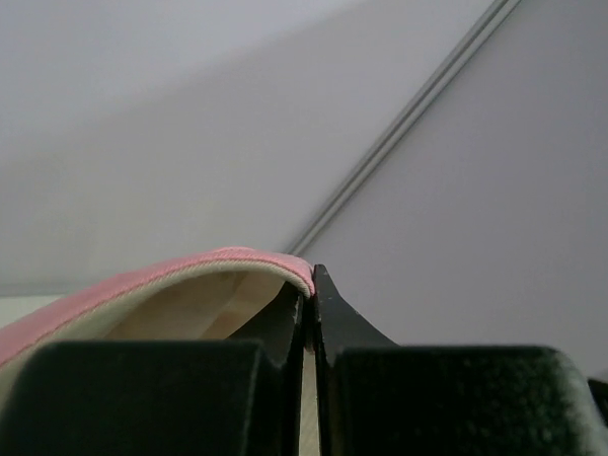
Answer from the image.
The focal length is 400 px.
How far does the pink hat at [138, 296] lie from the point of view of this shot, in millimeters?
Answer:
118
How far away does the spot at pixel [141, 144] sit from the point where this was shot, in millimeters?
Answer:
512
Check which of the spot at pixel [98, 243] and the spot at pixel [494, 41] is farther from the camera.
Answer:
spot at pixel [494, 41]
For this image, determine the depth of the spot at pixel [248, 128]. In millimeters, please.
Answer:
591
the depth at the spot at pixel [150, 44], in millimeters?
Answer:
427
